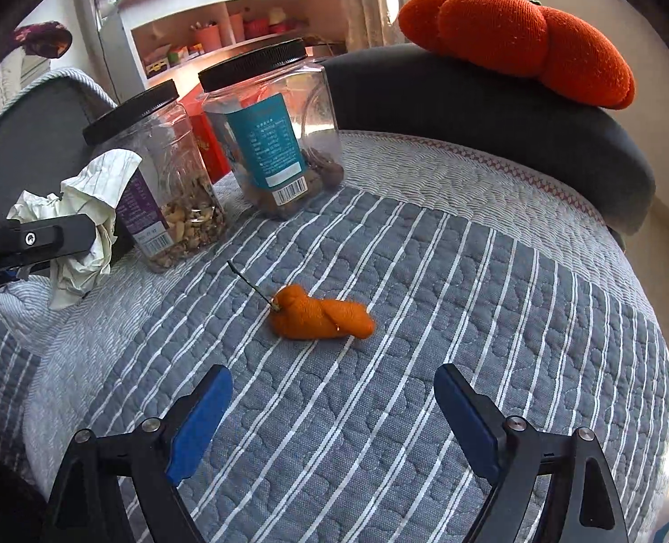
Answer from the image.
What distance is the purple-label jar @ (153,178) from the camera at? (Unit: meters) About 0.177 meters
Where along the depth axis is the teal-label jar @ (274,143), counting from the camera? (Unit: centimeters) About 19.1 centimeters
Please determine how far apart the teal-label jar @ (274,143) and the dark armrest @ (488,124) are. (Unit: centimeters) About 25.2 centimeters
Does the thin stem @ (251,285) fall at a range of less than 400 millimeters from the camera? Yep
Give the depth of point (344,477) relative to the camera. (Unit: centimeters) About 11.8 centimeters
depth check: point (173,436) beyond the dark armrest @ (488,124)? Nope
